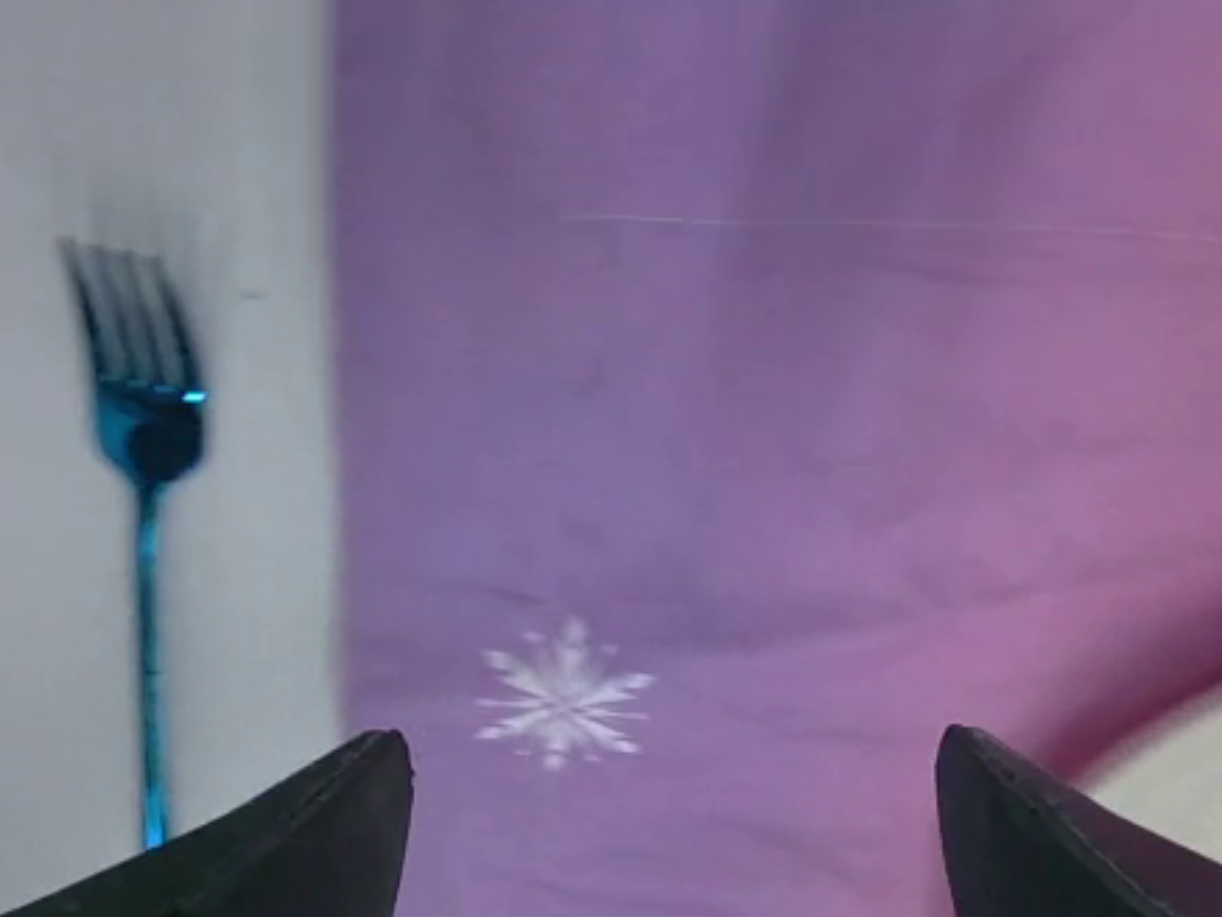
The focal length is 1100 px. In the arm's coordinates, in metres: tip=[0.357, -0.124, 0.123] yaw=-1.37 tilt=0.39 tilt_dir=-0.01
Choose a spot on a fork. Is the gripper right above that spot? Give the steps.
Fork: pixel (141, 588)
Going straight down, the gripper lands at: (633, 481)
Error right in the image ≈ -0.114 m
Error up in the image ≈ -0.024 m
Image right, in the arm's axes = (cos(yaw), sin(yaw)) = (cos(-1.37), sin(-1.37)) = (0.199, -0.980)
Image up, in the arm's axes = (-sin(yaw), cos(yaw)) = (0.980, 0.199)
Move = error right × image right + error up × image up = -0.114 × (0.199, -0.980) + (-0.024) × (0.980, 0.199) = (-0.046, 0.107) m
Target = tip + move = (0.357, -0.124) + (-0.046, 0.107) = (0.311, -0.017) m
Length of the move = √((-0.046)² + 0.107²) = 0.116 m
Lined up (within 0.02 m)? 0.116 ≥ 0.02, so no
